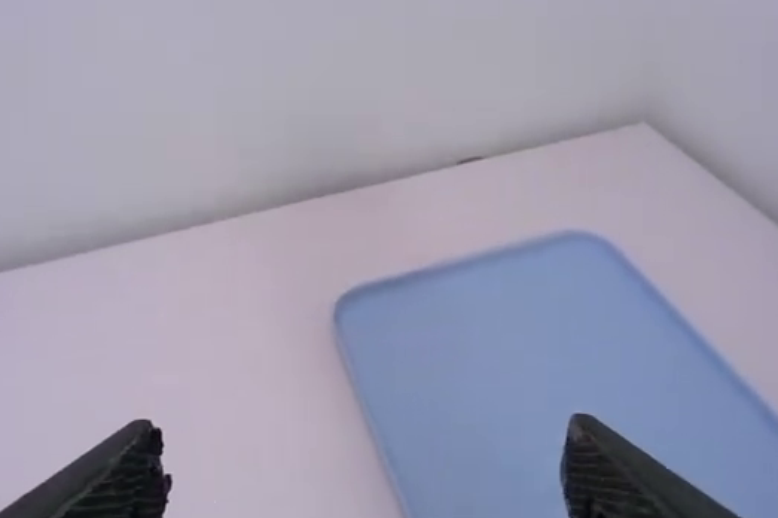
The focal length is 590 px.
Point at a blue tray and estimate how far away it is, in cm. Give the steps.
Location: (521, 352)
Edges: (370, 427), (756, 395)
Size in the image = √((756 − 370)² + (427 − 395)²) = 387 px
Real size ≈ 28.8 cm
Distance from the camera = focal length × real size / size in the image = 590 × 28.8 / 387 = 43.9 cm
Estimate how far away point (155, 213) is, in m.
0.574
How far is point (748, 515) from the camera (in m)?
0.369
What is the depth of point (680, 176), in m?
0.629
